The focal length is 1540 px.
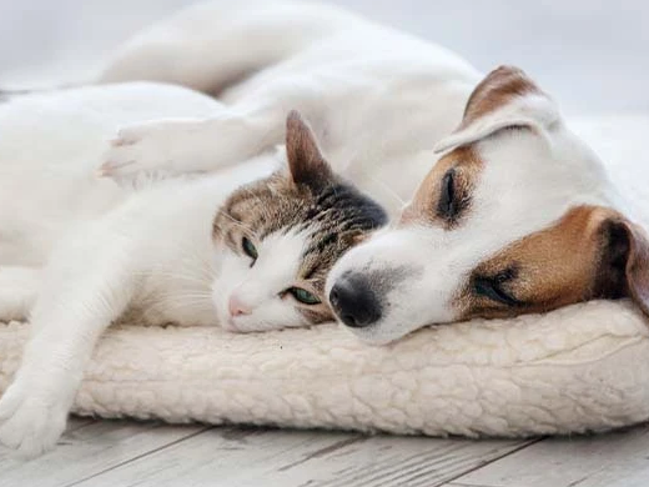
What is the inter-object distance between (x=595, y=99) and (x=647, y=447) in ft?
6.91

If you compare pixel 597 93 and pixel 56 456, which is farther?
pixel 597 93

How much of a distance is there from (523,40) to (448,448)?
2.38m

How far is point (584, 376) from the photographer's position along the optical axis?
2.03m

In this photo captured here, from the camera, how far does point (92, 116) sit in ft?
8.66

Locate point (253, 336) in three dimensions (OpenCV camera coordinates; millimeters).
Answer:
(-101, 134, 2213)

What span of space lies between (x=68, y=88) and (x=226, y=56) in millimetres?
351

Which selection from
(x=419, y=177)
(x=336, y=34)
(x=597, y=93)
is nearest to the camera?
(x=419, y=177)

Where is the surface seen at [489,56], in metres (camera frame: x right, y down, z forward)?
(0.45, -0.51, 4.21)

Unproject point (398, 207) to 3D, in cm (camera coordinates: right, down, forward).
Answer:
(12, -6, 243)

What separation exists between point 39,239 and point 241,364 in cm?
53

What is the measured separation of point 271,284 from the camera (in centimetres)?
220

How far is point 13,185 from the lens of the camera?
257cm

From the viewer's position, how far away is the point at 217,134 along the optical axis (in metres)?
2.45

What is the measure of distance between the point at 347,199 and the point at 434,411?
0.37 meters

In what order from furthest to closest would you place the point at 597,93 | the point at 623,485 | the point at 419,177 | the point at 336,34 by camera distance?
the point at 597,93 → the point at 336,34 → the point at 419,177 → the point at 623,485

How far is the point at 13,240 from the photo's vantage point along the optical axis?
2.53 meters

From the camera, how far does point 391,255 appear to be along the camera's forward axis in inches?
79.3

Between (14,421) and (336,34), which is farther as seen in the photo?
(336,34)

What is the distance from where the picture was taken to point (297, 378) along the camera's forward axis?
211 cm

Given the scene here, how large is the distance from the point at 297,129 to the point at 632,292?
559mm

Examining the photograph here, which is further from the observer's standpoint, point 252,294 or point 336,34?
point 336,34

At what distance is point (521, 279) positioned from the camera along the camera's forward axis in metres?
2.02
